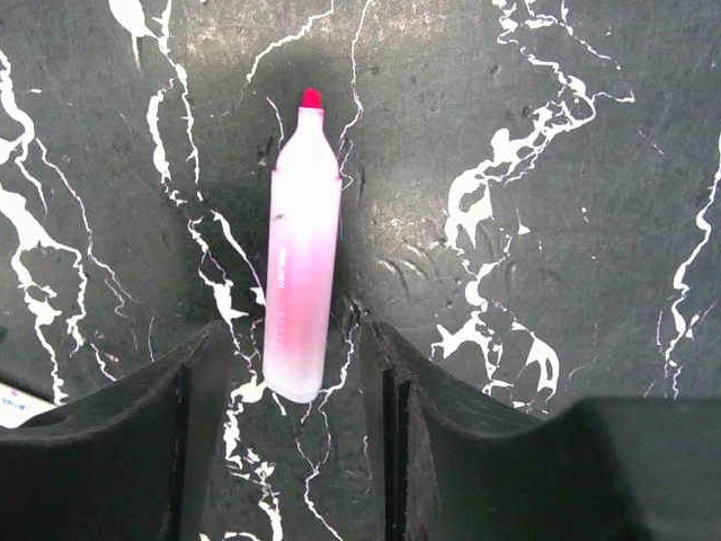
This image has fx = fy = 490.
**Question:** Who's farther from the camera here, the pink marker at x=303, y=249 or the surface at x=229, y=229?
**Answer:** surface at x=229, y=229

**Question:** Please report the distance between the lens and the surface at x=464, y=388. Answer in cm. Digits only.
**Answer:** 9.3

**Question:** How far does the surface at x=60, y=116 lie from the point of view of this shot (cm)? Digits only.
**Answer:** 14.4

**Question:** Work out whether the surface at x=602, y=373 or the surface at x=92, y=329 is the more distant one.
**Answer:** surface at x=602, y=373

**Question:** Find the real distance, not the image one, between the surface at x=92, y=329 and the surface at x=229, y=229. Answer in cm. Digits only.
**Answer:** 6.4

**Question:** Of the surface at x=186, y=386 and the surface at x=15, y=414, which has the smaller depth?
**Answer:** surface at x=186, y=386

